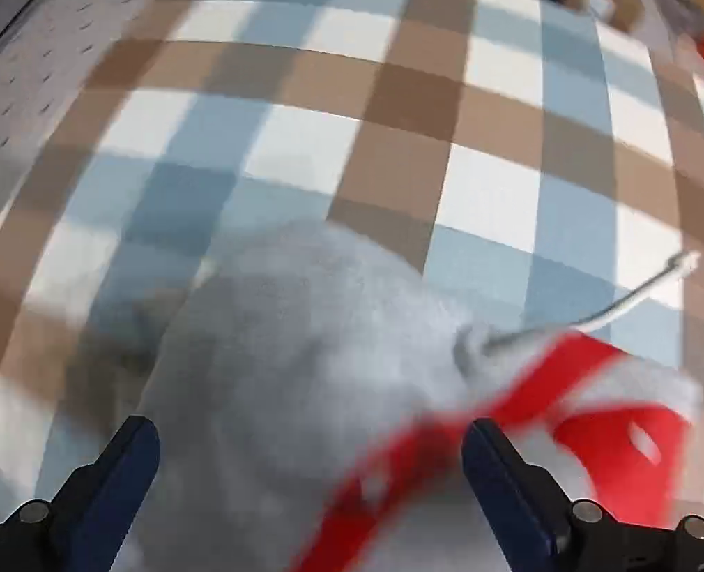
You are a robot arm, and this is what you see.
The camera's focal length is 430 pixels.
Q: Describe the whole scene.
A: A grey drawstring bag with red markings lies on a surface covered by a checked cloth in blue, brown and white. Two dark gripper fingers reach in from the bottom of the view, and a few blurry objects are partly visible at the top right.
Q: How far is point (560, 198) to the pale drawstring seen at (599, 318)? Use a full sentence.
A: The Euclidean distance from point (560, 198) to the pale drawstring seen at (599, 318) measures 84 mm.
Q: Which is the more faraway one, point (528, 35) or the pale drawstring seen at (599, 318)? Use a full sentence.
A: Between the pale drawstring seen at (599, 318) and point (528, 35), the one that lies farther from the camera is point (528, 35).
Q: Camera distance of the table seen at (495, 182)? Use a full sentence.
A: In this image, the depth of the table seen at (495, 182) is roughly 270 mm.
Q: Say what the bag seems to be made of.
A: It seems to be made of soft fabric.
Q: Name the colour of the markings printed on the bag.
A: The markings are red.
